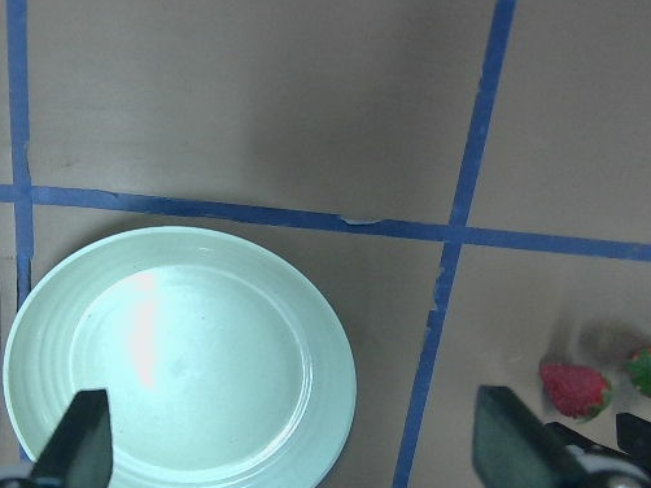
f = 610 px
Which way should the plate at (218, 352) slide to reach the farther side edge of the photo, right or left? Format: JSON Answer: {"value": "right"}
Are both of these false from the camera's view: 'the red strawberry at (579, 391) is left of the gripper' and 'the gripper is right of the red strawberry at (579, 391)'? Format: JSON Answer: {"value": "yes"}
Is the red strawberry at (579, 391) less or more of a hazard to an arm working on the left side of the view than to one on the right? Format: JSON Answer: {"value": "less"}
